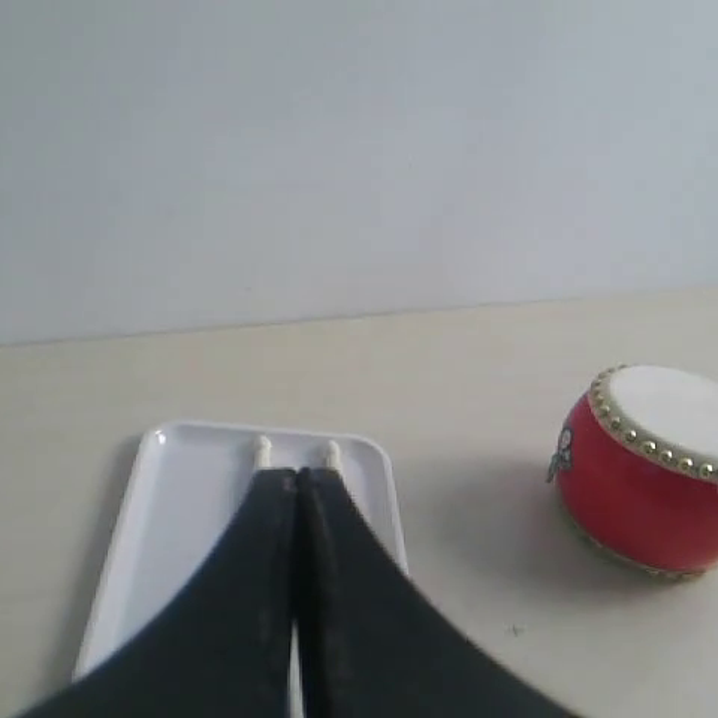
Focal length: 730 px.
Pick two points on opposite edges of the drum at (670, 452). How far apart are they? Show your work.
True size ≈ 14.5 cm
Edge pixels: (622, 558), (705, 379)
Apparent size = √((705 − 622)² + (558 − 379)²) = 197 px
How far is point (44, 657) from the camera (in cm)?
41.7
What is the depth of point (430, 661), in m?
0.068
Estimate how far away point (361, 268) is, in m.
0.743
